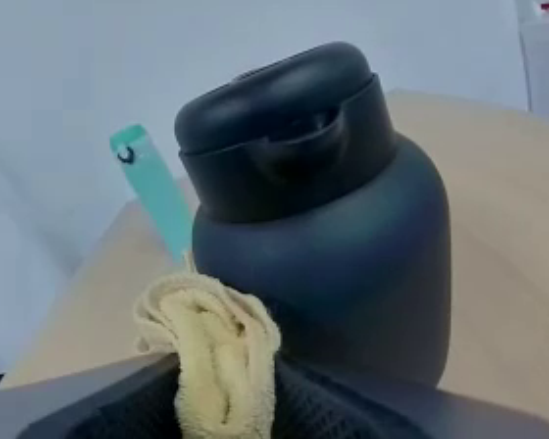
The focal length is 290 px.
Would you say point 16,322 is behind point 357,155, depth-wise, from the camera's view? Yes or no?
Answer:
yes
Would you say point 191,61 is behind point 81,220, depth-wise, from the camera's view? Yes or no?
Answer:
no
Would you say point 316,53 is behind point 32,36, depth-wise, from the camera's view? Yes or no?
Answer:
no
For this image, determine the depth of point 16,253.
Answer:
41.0 inches
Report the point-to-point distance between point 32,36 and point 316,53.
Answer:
45.9 inches
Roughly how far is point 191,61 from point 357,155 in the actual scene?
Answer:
36.2 inches
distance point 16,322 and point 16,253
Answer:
19.2 inches
